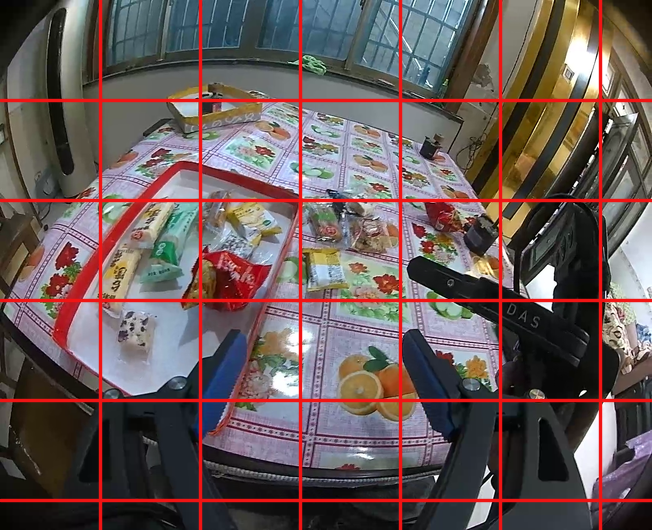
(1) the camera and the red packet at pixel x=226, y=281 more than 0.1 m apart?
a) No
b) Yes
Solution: b
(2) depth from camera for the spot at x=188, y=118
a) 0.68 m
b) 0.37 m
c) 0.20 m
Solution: b
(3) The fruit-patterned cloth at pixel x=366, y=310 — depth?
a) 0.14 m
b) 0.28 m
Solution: b
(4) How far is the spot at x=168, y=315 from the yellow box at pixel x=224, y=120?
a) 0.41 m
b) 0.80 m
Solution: a
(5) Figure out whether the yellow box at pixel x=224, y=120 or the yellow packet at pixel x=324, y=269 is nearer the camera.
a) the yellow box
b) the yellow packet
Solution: b
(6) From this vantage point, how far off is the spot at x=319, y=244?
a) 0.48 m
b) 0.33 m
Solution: b
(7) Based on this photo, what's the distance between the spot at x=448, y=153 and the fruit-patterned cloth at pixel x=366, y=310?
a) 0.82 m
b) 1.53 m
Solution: b
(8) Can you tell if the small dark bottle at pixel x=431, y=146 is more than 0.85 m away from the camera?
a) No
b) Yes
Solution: a
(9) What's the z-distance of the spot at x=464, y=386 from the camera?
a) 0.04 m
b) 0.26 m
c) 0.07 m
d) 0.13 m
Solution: c
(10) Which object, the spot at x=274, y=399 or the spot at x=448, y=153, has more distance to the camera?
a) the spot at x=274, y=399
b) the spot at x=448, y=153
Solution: b
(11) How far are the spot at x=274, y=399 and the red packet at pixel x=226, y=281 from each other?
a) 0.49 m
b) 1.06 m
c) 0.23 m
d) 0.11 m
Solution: d
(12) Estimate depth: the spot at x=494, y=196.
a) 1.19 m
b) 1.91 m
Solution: a
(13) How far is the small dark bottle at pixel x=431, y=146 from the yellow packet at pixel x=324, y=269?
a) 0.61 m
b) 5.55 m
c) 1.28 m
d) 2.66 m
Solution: a
